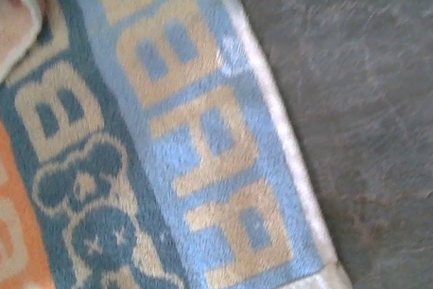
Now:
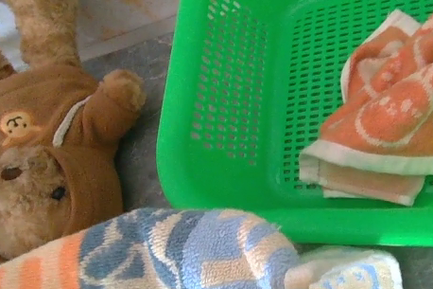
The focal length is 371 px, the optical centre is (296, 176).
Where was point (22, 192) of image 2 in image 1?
out of view
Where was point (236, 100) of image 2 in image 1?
out of view
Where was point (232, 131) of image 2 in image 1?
out of view
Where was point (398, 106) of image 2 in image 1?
out of view
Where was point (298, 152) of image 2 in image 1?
out of view
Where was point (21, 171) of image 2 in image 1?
out of view
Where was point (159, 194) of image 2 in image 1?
out of view
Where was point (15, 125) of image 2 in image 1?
out of view
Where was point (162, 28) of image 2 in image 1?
out of view
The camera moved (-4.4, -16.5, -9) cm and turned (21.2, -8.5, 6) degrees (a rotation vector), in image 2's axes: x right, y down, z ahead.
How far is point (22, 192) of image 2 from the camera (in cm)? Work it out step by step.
Same point in image 1: out of view, so can't triangulate
Estimated depth: about 29.4 cm
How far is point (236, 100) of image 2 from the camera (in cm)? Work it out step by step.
Same point in image 1: out of view, so can't triangulate
Estimated depth: about 29.1 cm
